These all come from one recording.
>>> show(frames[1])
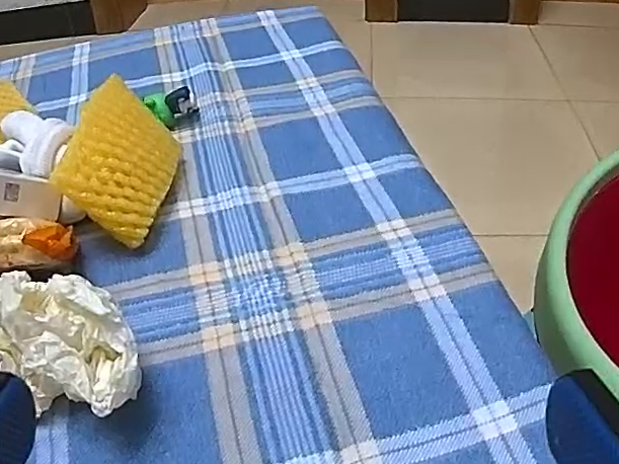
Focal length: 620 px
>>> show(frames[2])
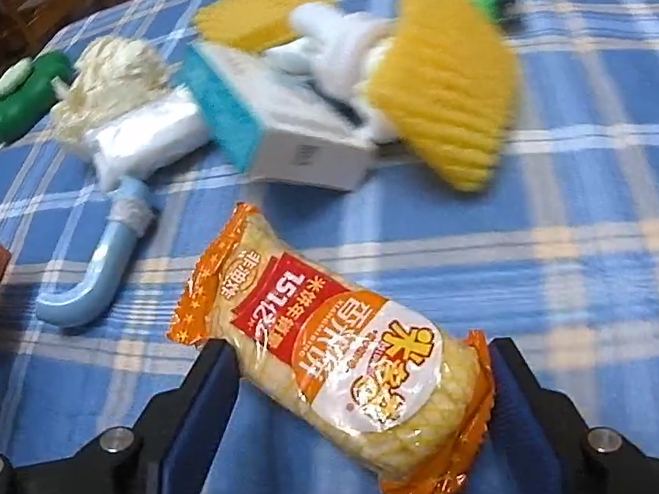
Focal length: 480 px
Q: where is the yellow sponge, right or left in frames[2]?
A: Right
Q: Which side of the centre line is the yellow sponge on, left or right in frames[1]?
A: Left
